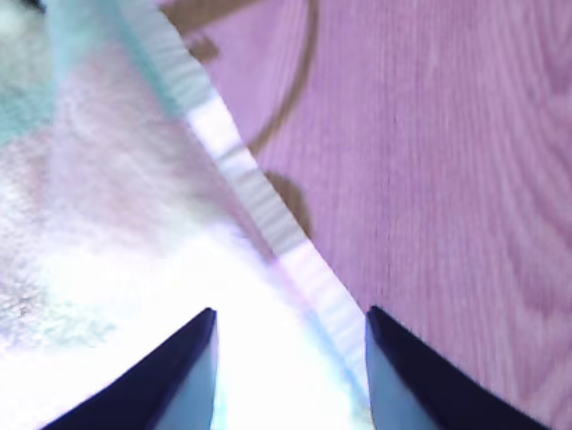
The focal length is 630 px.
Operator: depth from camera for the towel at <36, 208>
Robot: 6.7 inches or so.
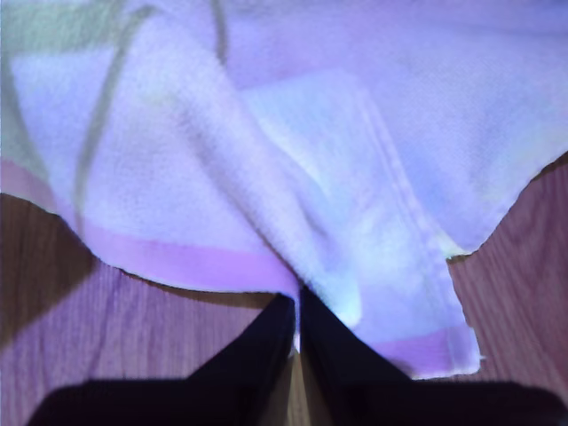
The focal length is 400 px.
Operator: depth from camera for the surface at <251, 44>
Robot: 6.5 inches or so.
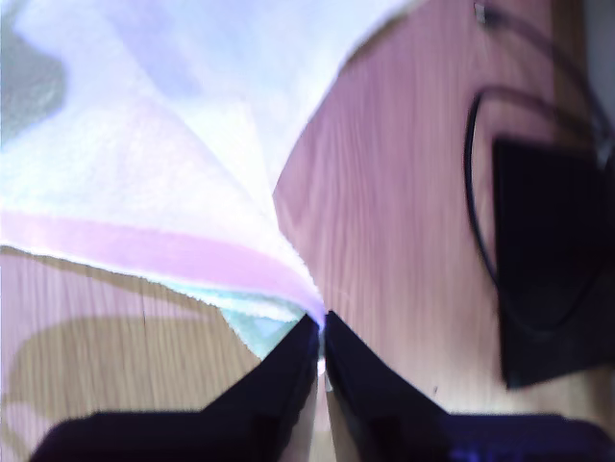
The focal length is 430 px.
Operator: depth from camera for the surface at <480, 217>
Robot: 11.7 inches or so.
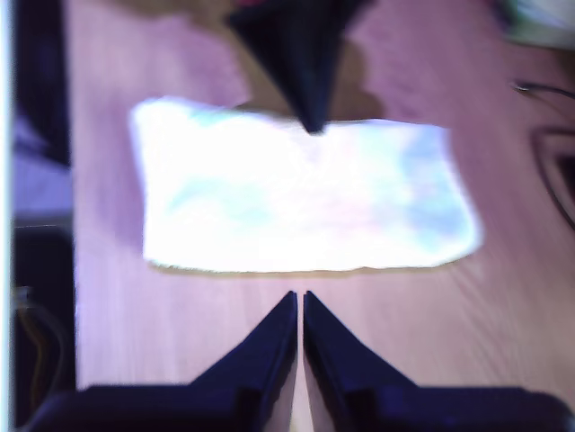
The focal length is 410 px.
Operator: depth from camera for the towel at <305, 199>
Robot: 11.8 inches or so.
